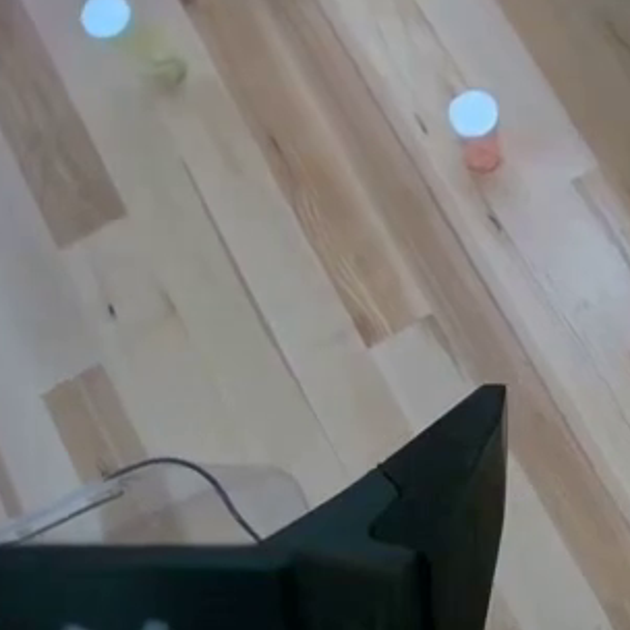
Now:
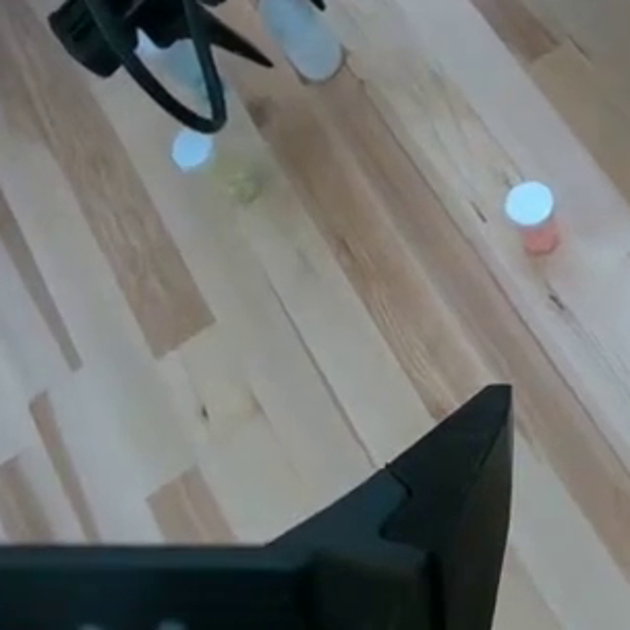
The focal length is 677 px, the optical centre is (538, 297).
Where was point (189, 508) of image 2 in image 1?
[91, 409]
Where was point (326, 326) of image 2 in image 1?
[249, 228]
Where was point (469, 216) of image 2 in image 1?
[410, 125]
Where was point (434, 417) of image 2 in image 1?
[360, 334]
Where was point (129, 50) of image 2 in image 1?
moved
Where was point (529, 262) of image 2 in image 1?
[469, 178]
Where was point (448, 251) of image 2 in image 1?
[385, 160]
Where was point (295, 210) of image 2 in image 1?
[221, 101]
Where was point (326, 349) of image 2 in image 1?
[248, 252]
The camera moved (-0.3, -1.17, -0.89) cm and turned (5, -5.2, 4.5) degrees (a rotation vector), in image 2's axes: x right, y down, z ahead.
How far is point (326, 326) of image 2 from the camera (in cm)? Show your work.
In image 1: (249, 228)
Lens distortion: small
Without the rotation = (249, 228) rotated by (-5, 5.2, -4.5) degrees = (318, 308)
Disparity in y = 308 − 326 = -18 px
Pixels from centre = 308 − 297 = 11 px
Depth = (focal length × move down − pixels from centre × move ahead) ÷ disparity = (677 × (-1.17) − 11 × (-0.89)) ÷ (-18) = (-792.09 − (-9.79)) ÷ (-18) = -782.3 ÷ (-18) = 43.5 cm
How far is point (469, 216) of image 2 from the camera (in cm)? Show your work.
In image 1: (410, 125)
Lens distortion: small
Without the rotation = (410, 125) rotated by (-5, 5.2, -4.5) degrees = (464, 196)
Disparity in y = 196 − 216 = -20 px
Pixels from centre = 196 − 297 = -101 px
Depth = (focal length × move down − pixels from centre × move ahead) ÷ disparity = (677 × (-1.17) − (-101) × (-0.89)) ÷ (-20) = (-792.09 − 89.89) ÷ (-20) = -881.98 ÷ (-20) = 44.1 cm
